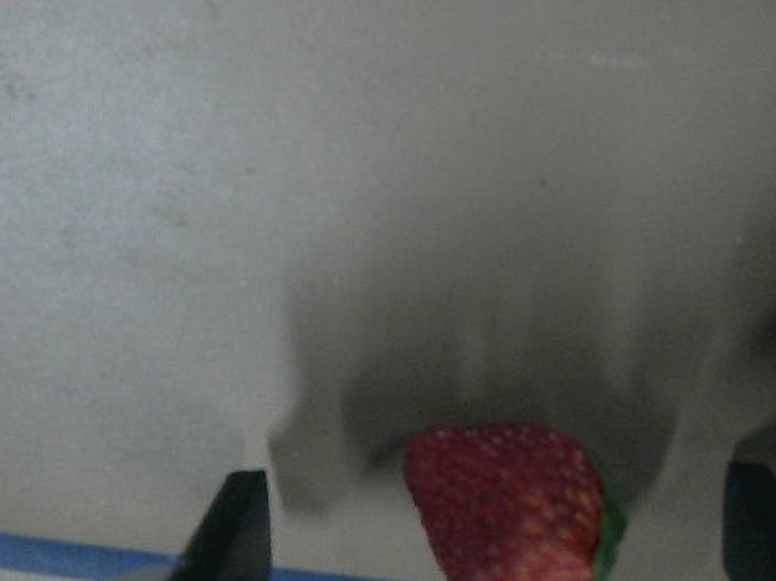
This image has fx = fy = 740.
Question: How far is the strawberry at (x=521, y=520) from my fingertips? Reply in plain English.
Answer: roughly 4.2 cm

